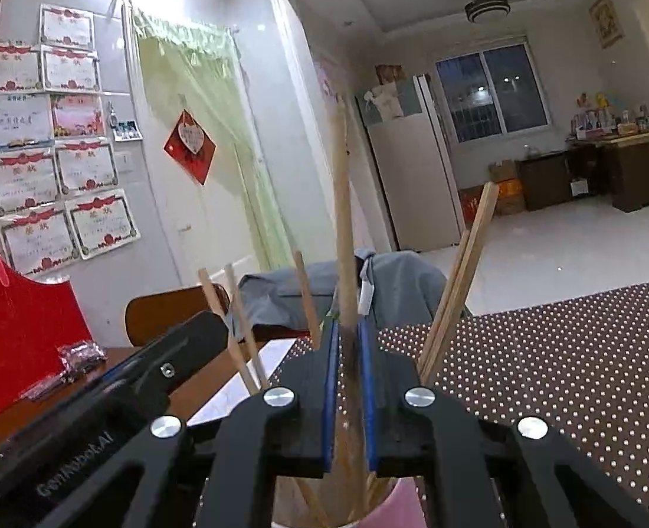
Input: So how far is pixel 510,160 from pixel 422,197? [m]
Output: 1.58 metres
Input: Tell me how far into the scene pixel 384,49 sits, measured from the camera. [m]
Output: 4.11 metres
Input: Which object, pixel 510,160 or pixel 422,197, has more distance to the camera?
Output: Pixel 510,160
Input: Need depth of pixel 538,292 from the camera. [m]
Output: 1.96 metres
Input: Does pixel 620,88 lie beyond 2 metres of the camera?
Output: Yes
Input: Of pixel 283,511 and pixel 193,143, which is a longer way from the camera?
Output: Pixel 193,143
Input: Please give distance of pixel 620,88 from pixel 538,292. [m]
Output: 3.13 metres
